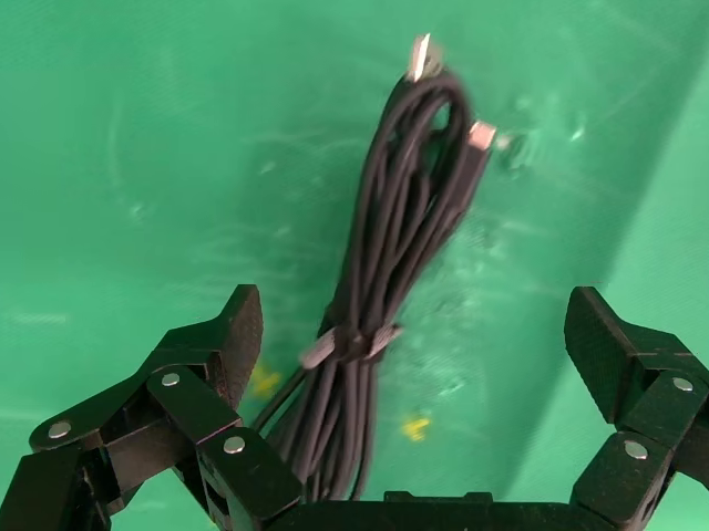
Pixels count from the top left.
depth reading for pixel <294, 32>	162 mm
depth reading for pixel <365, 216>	152 mm
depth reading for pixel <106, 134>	171 mm
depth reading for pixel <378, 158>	147 mm
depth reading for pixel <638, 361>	111 mm
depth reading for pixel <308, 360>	166 mm
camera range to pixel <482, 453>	197 mm
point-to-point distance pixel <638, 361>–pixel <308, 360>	101 mm
